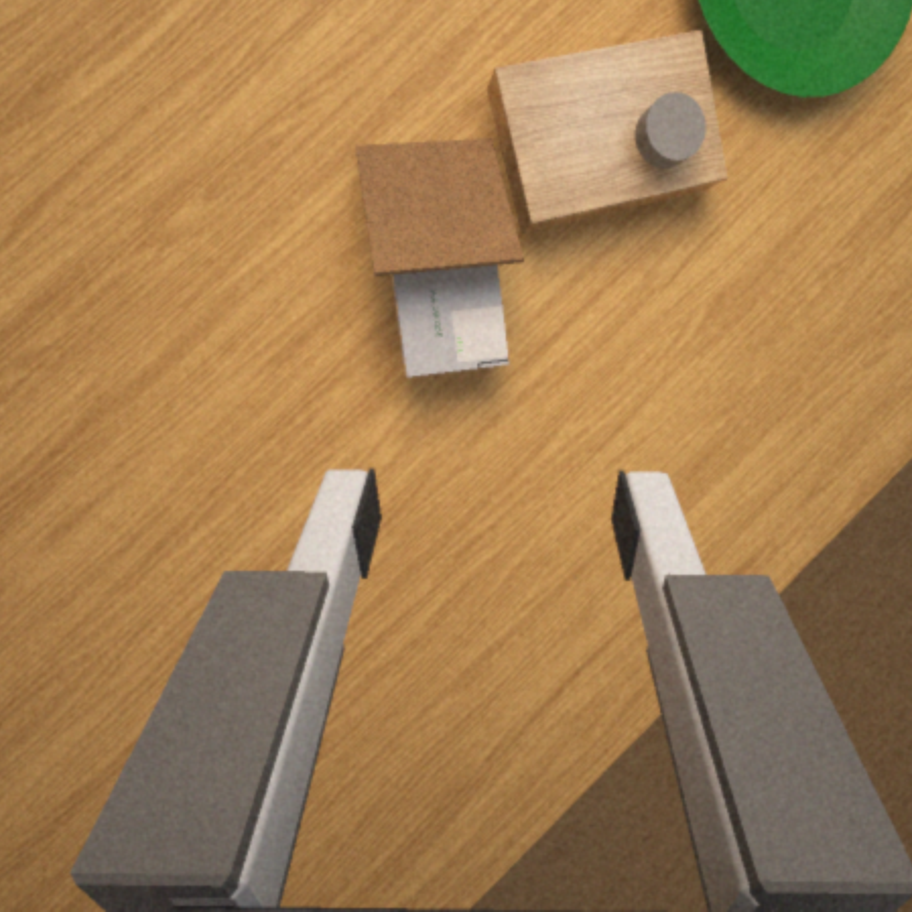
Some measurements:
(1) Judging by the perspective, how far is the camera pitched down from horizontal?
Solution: approximately 78 degrees
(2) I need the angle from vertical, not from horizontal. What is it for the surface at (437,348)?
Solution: approximately 90 degrees
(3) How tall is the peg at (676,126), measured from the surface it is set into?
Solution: approximately 0.019 metres
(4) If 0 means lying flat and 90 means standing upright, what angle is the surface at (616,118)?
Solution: approximately 0 degrees
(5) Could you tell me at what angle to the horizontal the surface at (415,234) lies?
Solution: approximately 30 degrees
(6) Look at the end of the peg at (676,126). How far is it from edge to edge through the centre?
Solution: approximately 0.047 metres
